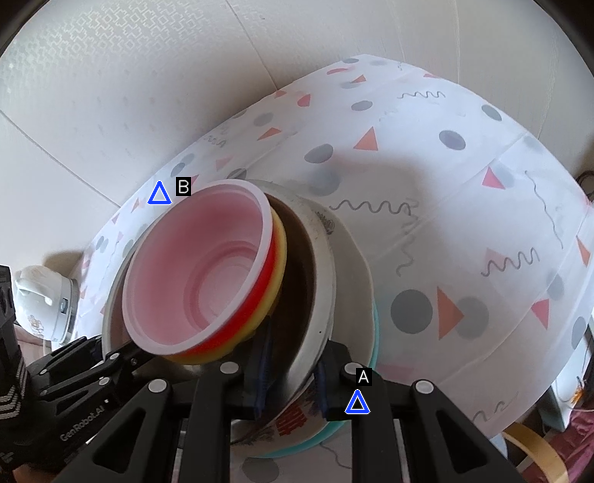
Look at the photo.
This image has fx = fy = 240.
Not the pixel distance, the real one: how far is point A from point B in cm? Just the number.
37.3
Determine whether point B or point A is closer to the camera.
point A
